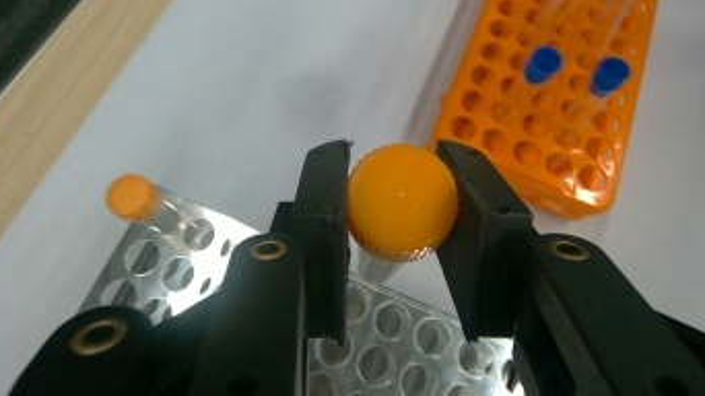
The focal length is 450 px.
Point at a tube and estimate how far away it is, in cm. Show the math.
Pixel: (403, 203)
Endpoints: (389, 147), (414, 260)
Apparent size = √((414 - 389)² + (260 - 147)²) = 116 px
Real size ≈ 2.3 cm
Distance = focal length × real size / apparent size = 450 × 2.3 / 116 = 8.9 cm
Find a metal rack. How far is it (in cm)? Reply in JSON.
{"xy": [388, 324], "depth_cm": 23.7}
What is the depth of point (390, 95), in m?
0.37
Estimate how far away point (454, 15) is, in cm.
40.0
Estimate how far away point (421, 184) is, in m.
0.09
